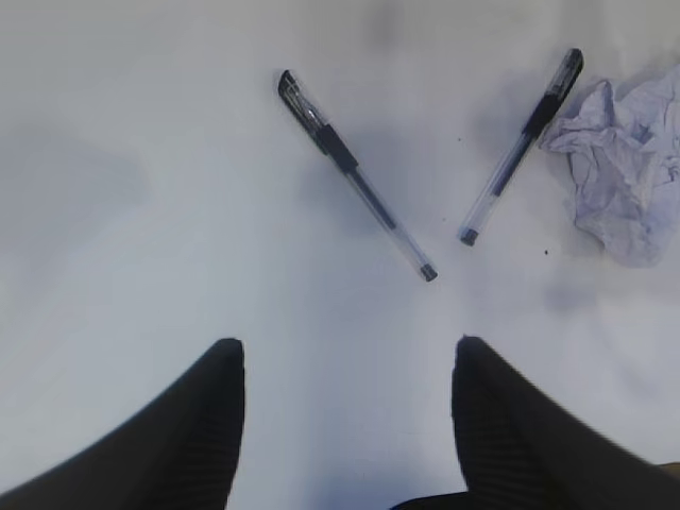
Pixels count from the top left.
distance from camera to the spot at pixel (340, 272): 12.3in.
the spot at pixel (266, 167) depth value: 12.0in.
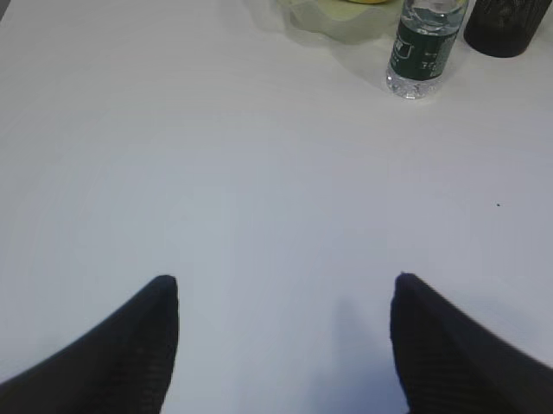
distance from camera to the spot at pixel (343, 91): 19.5in.
the spot at pixel (371, 392) depth value: 12.1in.
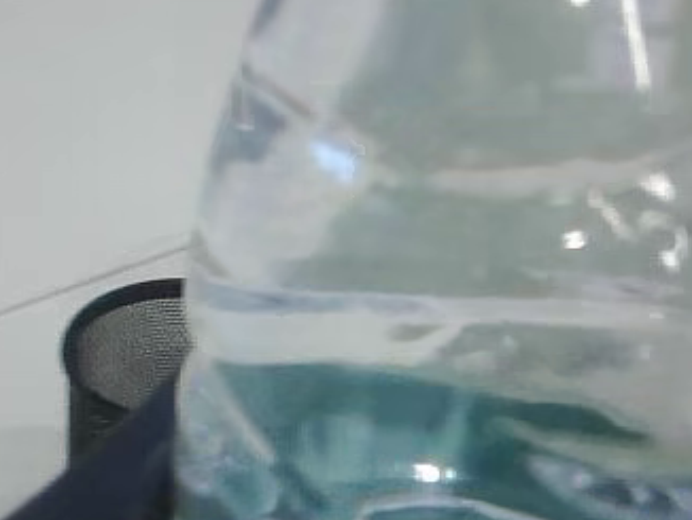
distance from camera to the spot at pixel (119, 236): 24.9in.
the spot at pixel (56, 166) depth value: 27.1in.
